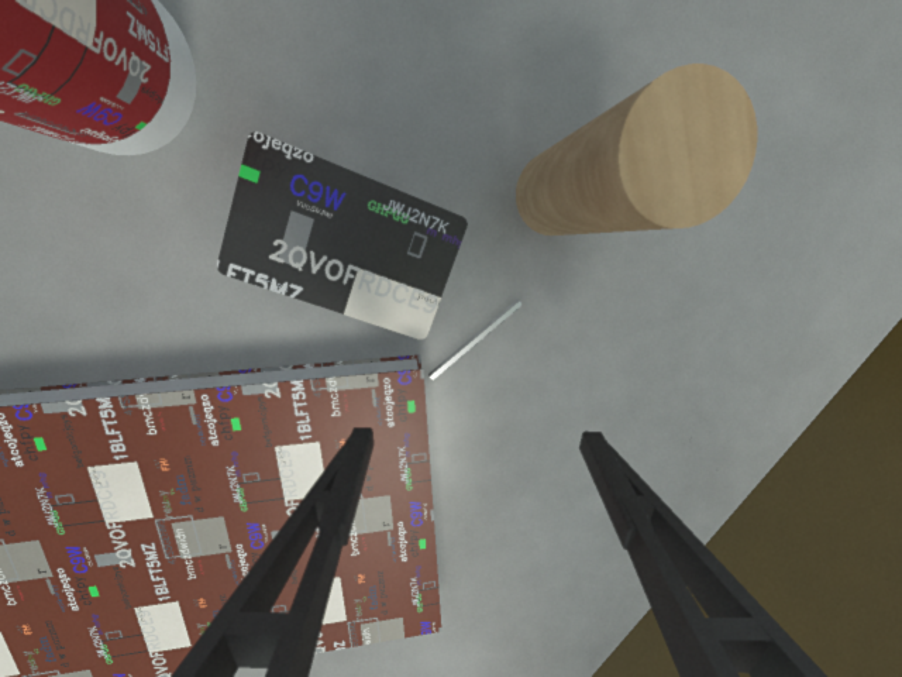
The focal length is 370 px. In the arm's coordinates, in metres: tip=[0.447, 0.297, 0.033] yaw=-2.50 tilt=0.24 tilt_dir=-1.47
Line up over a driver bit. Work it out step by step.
Driver bit: pixel (475, 339)
Spot straight below the gripper: (453, 378)
Offset right in the picture: about 0.009 m
Offset up in the picture: about 0.018 m
Picture right, in the arm's axes = (cos(yaw), sin(yaw)) = (cos(-2.50), sin(-2.50)) = (-0.801, -0.598)
Picture up, in the arm's axes = (-sin(yaw), cos(yaw)) = (0.598, -0.801)
Move = offset right * picture right + offset up * picture up = 0.009 * (-0.801, -0.598) + 0.018 * (0.598, -0.801) = (0.004, -0.020) m
New position = tip + move = (0.447, 0.297) + (0.004, -0.020) = (0.451, 0.277) m
Distance to move = sqrt(0.004^2 + (-0.020)^2) = 0.02040 m
Lined up before moving (within 0.02 m)? 0.02040 >= 0.02, so no
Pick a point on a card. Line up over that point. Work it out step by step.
Card: pixel (337, 239)
Spot straight below the gripper: (453, 378)
Offset right in the picture: about -0.048 m
Offset up in the picture: about 0.060 m
Picture right, in the arm's axes = (cos(yaw), sin(yaw)) = (cos(-2.50), sin(-2.50)) = (-0.801, -0.598)
Picture up, in the arm's axes = (-sin(yaw), cos(yaw)) = (0.598, -0.801)
Move = offset right * picture right + offset up * picture up = -0.048 * (-0.801, -0.598) + 0.060 * (0.598, -0.801) = (0.074, -0.019) m
New position = tip + move = (0.447, 0.297) + (0.074, -0.019) = (0.521, 0.278) m
Distance to move = sqrt(0.074^2 + (-0.019)^2) = 0.076 m
Lined up before moving (within 0.02 m)? 0.076 >= 0.02, so no
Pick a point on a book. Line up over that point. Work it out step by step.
Book: pixel (199, 508)
Spot straight below the gripper: (453, 378)
Offset right in the picture: about -0.102 m
Offset up in the picture: about -0.044 m
Picture right, in the arm's axes = (cos(yaw), sin(yaw)) = (cos(-2.50), sin(-2.50)) = (-0.801, -0.598)
Picture up, in the arm's axes = (-sin(yaw), cos(yaw)) = (0.598, -0.801)
Move = offset right * picture right + offset up * picture up = -0.102 * (-0.801, -0.598) + (-0.044) * (0.598, -0.801) = (0.055, 0.096) m
New position = tip + move = (0.447, 0.297) + (0.055, 0.096) = (0.502, 0.393) m
Distance to move = sqrt(0.055^2 + 0.096^2) = 0.111 m
Lined up before moving (within 0.02 m)? 0.111 >= 0.02, so no
